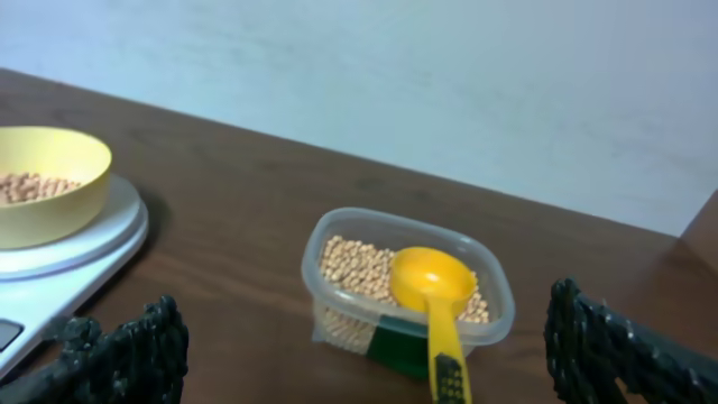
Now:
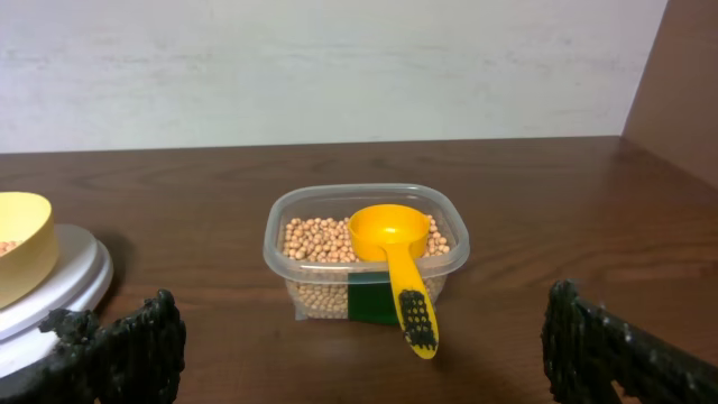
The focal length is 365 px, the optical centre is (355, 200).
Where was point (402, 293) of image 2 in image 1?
[438, 356]
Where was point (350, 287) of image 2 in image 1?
[378, 328]
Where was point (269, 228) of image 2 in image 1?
[313, 241]
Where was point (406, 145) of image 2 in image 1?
[455, 185]
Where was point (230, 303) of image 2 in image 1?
[250, 301]
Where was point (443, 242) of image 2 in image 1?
[483, 307]
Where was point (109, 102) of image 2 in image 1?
[184, 65]
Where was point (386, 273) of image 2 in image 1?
[422, 327]
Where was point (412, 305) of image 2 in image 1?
[447, 374]
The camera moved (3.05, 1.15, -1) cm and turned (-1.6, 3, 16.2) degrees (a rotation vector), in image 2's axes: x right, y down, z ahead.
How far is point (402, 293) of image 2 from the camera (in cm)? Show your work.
In image 1: (438, 356)
Lens distortion: small
Without the rotation = (438, 356) rotated by (1.6, -3, -16.2) degrees = (455, 316)
Disparity in x = 455 - 402 = 53 px
Pixels from centre = 455 - 355 = 100 px
Depth = (focal length * move right - pixels from centre * move ahead) / disparity = (365 * 3.05 - 100 * (-1)) / 53 = (1113.25 - (-100)) / 53 = 1213.25 / 53 = 22.9 cm
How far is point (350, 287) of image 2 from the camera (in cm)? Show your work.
In image 1: (378, 328)
Lens distortion: small
Without the rotation = (378, 328) rotated by (1.6, -3, -16.2) degrees = (392, 308)
Disparity in x = 392 - 350 = 42 px
Pixels from centre = 392 - 355 = 37 px
Depth = (focal length * move right - pixels from centre * move ahead) / disparity = (365 * 3.05 - 37 * (-1)) / 42 = (1113.25 - (-37)) / 42 = 1150.25 / 42 = 27.4 cm
